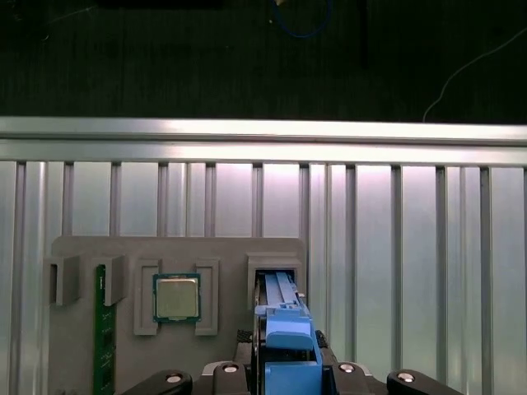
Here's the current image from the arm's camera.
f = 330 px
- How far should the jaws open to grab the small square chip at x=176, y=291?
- I'd estimate 3.5 centimetres.
